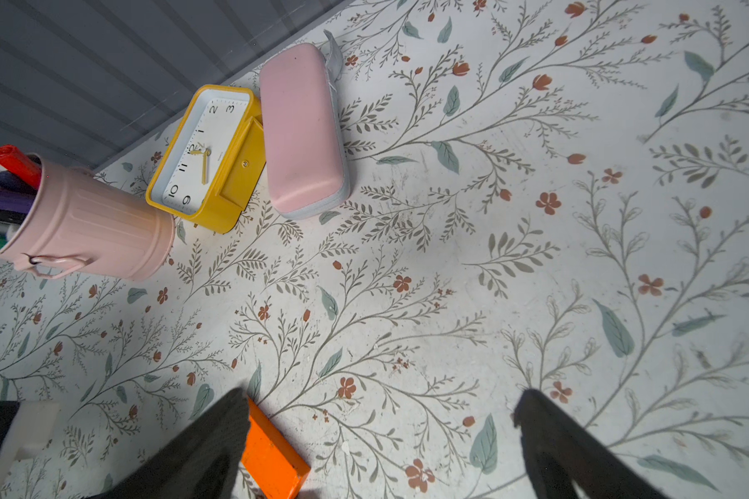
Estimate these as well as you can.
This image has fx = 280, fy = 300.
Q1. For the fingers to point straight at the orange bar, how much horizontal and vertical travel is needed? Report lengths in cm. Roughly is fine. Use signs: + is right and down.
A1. (-8, +15)

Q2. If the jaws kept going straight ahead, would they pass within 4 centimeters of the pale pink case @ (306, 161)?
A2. Nope

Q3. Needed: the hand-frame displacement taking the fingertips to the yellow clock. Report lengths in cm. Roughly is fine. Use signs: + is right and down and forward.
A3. (-19, -2, +24)

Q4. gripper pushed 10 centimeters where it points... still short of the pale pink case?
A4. Yep

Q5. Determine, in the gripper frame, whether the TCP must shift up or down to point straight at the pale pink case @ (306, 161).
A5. up

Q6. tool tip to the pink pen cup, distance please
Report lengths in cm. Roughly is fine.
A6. 33

